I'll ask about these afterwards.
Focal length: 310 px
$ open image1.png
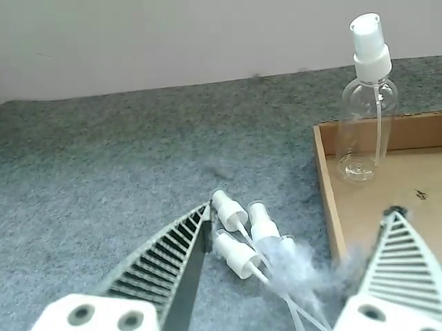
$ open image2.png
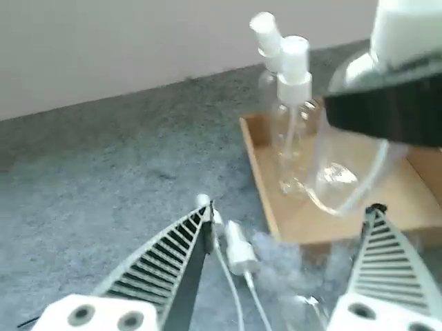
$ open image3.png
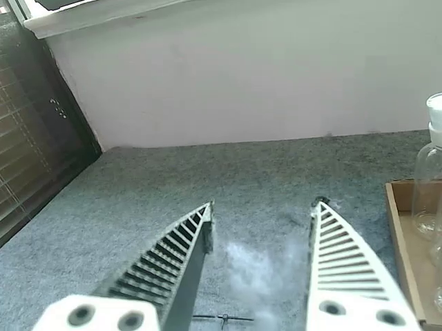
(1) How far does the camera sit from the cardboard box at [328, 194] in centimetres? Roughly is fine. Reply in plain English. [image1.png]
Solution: 23cm from the camera.
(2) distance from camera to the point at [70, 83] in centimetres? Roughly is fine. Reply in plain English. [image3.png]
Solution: It's about 57cm away.
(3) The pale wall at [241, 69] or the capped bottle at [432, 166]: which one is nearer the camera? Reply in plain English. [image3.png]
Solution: It looks like the capped bottle is nearer.
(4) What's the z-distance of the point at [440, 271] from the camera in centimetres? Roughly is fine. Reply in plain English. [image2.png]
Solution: Roughly 23cm.
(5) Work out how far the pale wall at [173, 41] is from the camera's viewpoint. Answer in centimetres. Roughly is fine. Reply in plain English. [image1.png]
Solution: Roughly 42cm.
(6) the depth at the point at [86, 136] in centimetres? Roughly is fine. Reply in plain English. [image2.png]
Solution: 42cm, roughly.
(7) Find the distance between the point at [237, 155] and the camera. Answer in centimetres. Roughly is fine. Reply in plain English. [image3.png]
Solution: Depth: 51cm.
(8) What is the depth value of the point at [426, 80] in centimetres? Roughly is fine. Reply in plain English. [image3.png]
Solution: About 41cm from the camera.
